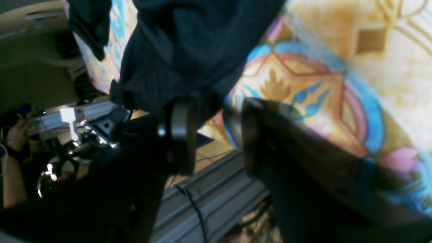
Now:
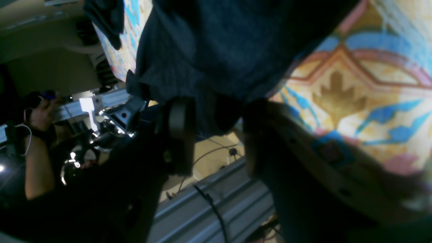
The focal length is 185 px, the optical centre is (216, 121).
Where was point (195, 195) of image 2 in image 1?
[176, 193]
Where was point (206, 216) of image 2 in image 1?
[185, 210]
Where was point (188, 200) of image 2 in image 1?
[169, 198]
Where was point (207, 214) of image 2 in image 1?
[187, 209]
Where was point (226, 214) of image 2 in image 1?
[203, 209]
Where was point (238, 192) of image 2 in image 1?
[215, 189]
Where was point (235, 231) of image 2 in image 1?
[212, 225]
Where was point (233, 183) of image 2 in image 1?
[211, 181]
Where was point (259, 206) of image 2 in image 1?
[236, 201]
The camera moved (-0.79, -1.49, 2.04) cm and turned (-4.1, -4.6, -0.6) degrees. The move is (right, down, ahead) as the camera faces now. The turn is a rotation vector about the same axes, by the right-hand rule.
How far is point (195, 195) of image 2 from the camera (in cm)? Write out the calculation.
Same point in image 1: (176, 193)
Lens distortion: small
Without the rotation = (176, 193) rotated by (4.1, 4.6, 0.6) degrees = (191, 177)
Parallax in y = 177 - 195 = -18 px
Pixels from centre = 177 - 121 = 56 px
Depth = (focal length · move down - pixels from centre · move ahead) / parallax = (185 · (-1.49) - 56 · 2.04) / (-18) = (-275.65 - 114.24) / (-18) = -389.89 / (-18) = 21.7 cm
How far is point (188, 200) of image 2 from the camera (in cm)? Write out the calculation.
Same point in image 1: (169, 198)
Lens distortion: small
Without the rotation = (169, 198) rotated by (4.1, 4.6, 0.6) degrees = (185, 181)
Parallax in y = 181 - 200 = -19 px
Pixels from centre = 181 - 121 = 60 px
Depth = (focal length · move down - pixels from centre · move ahead) / parallax = (185 · (-1.49) - 60 · 2.04) / (-19) = (-275.65 - 122.4) / (-19) = -398.05 / (-19) = 20.9 cm
